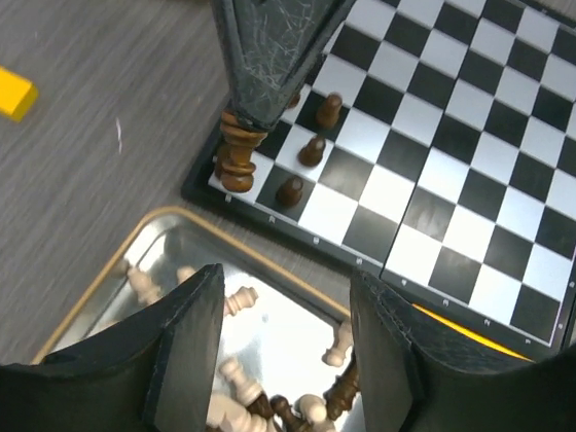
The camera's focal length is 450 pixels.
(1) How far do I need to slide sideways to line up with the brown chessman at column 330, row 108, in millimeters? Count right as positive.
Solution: 29
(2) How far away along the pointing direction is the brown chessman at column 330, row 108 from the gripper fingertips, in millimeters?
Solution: 171
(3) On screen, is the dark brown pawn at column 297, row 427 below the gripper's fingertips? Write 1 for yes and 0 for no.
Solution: 1
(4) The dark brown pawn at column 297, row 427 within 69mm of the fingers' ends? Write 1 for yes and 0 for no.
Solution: 0
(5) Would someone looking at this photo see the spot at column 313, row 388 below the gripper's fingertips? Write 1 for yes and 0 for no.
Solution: 1
